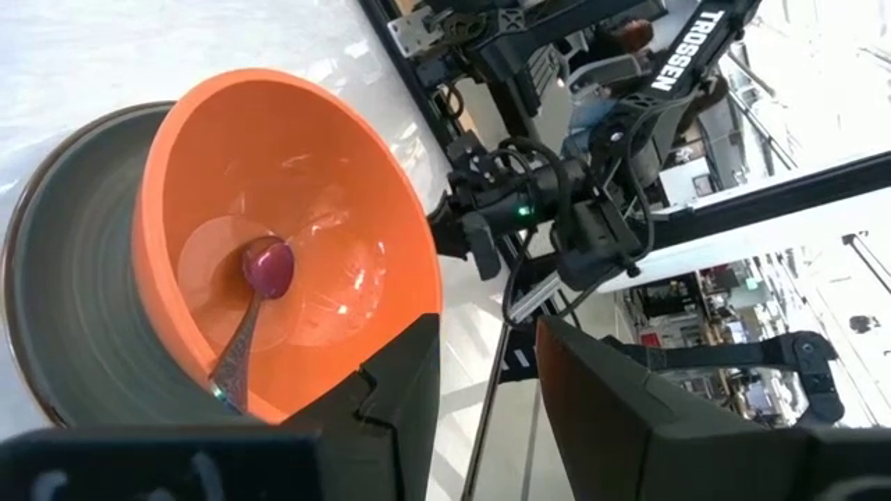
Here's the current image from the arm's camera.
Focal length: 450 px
(1) Determine whether the spoon at (254, 301) is within 10 centimetres of the end-effector fingertips. Write 1 for yes and 0 for no.
Solution: 0
(2) State whether the bowl at (301, 228) appears left or right of the gripper.
Solution: left
(3) Estimate the straight-line distance from the gripper tips to the plate at (70, 265).
Solution: 24.3 centimetres
(4) If the end effector travels 49 centimetres straight along where it's pointed, does it stop short of the bowl at (301, 228)? Write 1 for yes and 0 for no.
Solution: 0
